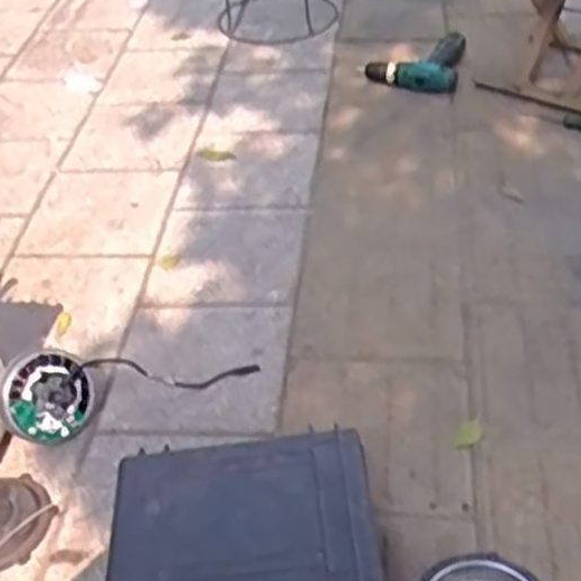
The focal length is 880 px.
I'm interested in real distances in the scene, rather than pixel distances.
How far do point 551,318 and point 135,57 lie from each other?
1115 mm

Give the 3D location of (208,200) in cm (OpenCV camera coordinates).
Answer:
(-14.1, -15.5, 151.6)

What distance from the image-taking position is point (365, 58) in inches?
72.26

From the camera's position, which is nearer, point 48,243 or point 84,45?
point 48,243

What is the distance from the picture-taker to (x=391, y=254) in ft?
4.42

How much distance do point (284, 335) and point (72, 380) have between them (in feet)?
0.99

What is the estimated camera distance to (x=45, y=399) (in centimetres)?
111.4

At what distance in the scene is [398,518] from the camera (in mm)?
1028

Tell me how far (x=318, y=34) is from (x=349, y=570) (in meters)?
1.36

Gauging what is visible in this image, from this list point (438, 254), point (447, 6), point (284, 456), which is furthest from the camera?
point (447, 6)

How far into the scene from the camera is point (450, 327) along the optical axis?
1.24 metres

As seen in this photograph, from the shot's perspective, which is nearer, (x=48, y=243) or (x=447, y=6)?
(x=48, y=243)

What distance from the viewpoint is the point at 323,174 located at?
5.029 feet

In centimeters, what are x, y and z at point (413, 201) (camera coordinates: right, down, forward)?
(20.4, -14.6, 143.9)

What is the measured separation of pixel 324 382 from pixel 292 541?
13.70 inches

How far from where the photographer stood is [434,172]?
1.50m

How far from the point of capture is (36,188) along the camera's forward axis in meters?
1.59

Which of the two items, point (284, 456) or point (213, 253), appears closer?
point (284, 456)

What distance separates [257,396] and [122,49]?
3.494 feet

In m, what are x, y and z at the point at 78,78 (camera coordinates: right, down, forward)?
(-0.444, -0.445, 1.850)

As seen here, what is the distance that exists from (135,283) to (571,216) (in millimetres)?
700

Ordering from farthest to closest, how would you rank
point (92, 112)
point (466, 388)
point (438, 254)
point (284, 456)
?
1. point (92, 112)
2. point (438, 254)
3. point (466, 388)
4. point (284, 456)

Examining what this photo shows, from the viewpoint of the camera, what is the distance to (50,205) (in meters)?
1.54
